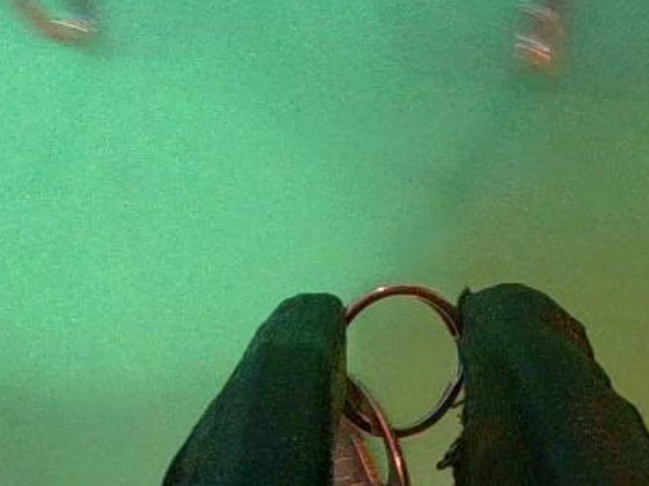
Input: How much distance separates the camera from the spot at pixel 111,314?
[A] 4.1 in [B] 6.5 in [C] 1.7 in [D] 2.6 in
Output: B
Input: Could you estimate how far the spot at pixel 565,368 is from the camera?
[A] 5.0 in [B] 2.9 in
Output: B
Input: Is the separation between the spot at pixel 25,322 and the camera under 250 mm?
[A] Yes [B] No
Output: A
